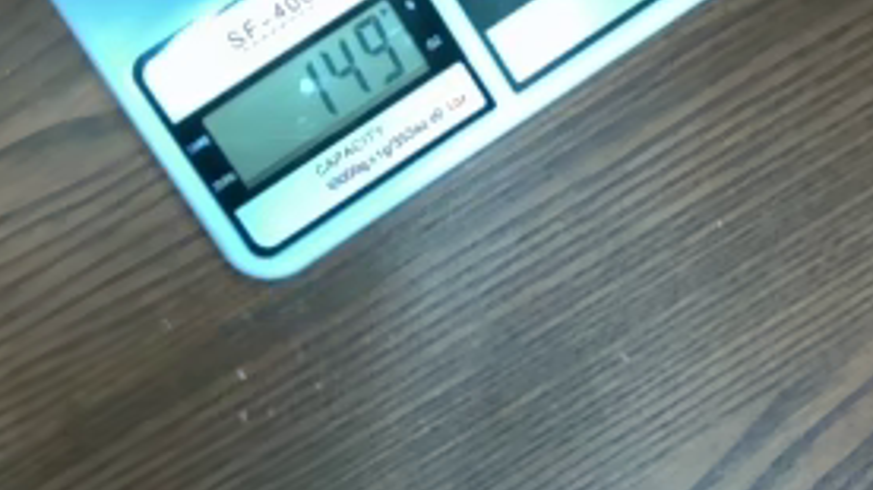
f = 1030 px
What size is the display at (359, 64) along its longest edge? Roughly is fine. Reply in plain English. I'd guess 52 millimeters.
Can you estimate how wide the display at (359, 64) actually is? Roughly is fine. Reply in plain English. I'd estimate 20 millimeters.
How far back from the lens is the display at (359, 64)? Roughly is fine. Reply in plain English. Around 247 millimeters.
